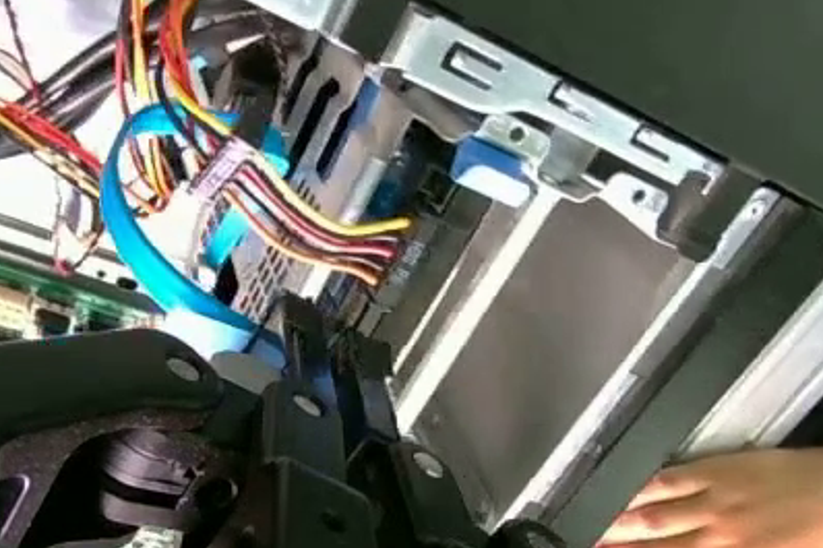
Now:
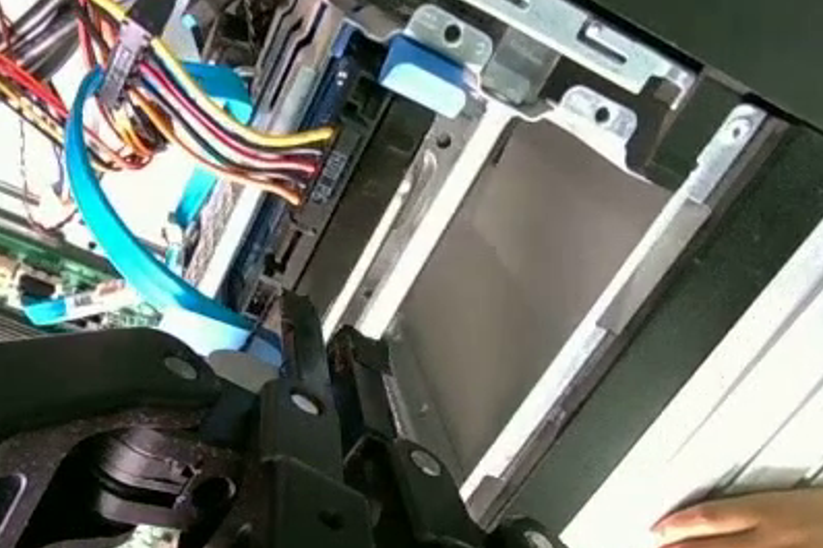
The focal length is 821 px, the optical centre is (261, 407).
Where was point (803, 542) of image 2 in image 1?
[749, 501]
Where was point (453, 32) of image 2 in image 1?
[518, 133]
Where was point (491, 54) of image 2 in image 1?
[549, 149]
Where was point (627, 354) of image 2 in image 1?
[657, 397]
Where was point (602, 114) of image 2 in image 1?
[639, 195]
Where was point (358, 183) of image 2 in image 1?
[425, 259]
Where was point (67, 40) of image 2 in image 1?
[99, 97]
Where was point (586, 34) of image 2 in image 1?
[637, 138]
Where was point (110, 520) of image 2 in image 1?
on the gripper
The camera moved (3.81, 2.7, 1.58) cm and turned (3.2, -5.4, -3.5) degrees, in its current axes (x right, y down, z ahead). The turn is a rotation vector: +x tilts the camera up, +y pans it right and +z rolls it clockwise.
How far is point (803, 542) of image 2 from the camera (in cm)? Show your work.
In image 1: (749, 501)
Lens distortion: small
Corrected for the turn = (749, 501) rotated by (-3.2, 5.4, 3.5) degrees = (857, 590)
Disparity in x = 857 - 803 = 54 px
Pixels from centre = 857 - 261 = 596 px
Depth = (focal length · move right - pixels from centre · move ahead) / disparity = (821 · 3.81 - 596 · 1.58) / 54 = (3128.01 - 941.68) / 54 = 2186.33 / 54 = 40.5 cm
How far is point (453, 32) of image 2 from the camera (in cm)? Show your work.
In image 1: (518, 133)
Lens distortion: small
Corrected for the turn = (518, 133) rotated by (-3.2, 5.4, 3.5) degrees = (616, 193)
Disparity in x = 616 - 453 = 163 px
Pixels from centre = 616 - 261 = 355 px
Depth = (focal length · move right - pixels from centre · move ahead) / disparity = (821 · 3.81 - 355 · 1.58) / 163 = (3128.01 - 560.9) / 163 = 2567.11 / 163 = 15.7 cm
